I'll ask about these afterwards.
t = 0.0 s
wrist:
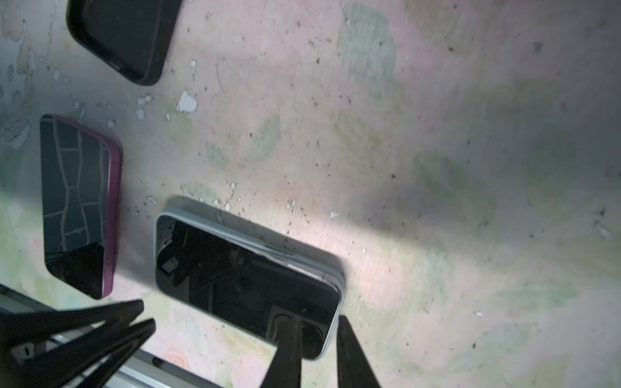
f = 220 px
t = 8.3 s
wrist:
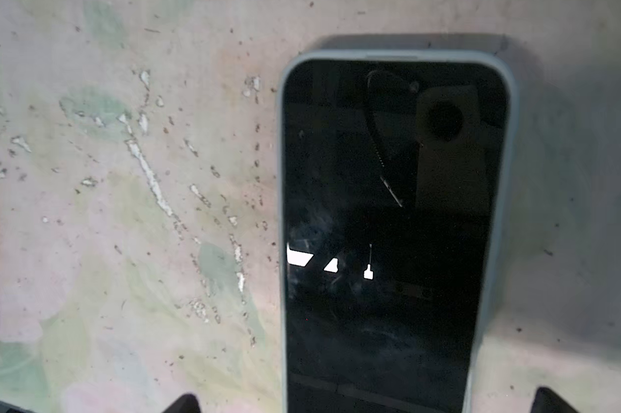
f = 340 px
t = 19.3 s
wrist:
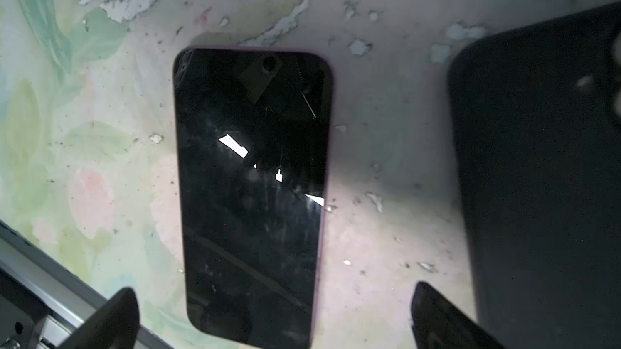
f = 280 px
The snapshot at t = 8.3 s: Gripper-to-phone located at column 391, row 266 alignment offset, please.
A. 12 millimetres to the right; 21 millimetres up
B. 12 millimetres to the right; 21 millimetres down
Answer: A
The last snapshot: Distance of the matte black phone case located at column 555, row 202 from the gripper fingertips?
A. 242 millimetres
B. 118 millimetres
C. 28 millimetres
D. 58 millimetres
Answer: B
